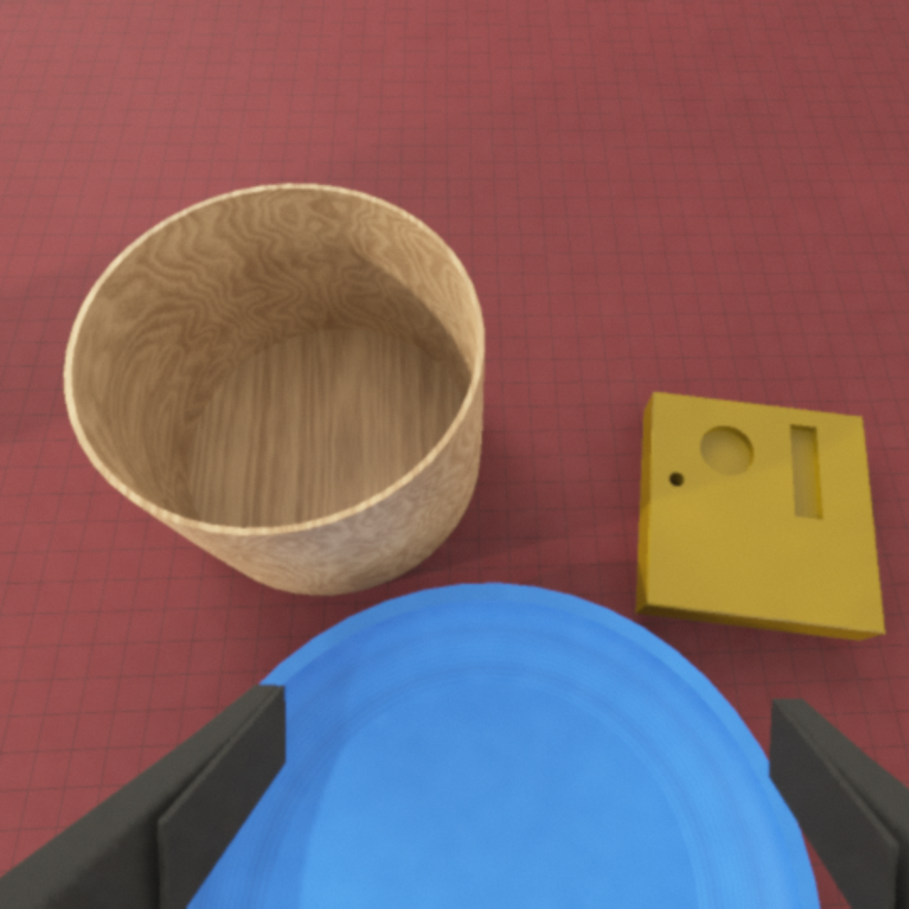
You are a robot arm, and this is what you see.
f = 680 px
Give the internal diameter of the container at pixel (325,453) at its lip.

~9 centimetres

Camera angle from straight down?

~23 deg

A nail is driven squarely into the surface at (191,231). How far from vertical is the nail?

~90 deg

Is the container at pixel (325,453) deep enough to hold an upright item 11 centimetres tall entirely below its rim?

no

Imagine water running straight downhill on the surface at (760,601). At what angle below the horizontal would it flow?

~0 deg

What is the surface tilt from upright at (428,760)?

~90 deg

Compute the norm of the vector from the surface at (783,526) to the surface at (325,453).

~14 centimetres

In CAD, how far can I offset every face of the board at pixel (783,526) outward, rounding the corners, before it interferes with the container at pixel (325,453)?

~5 centimetres

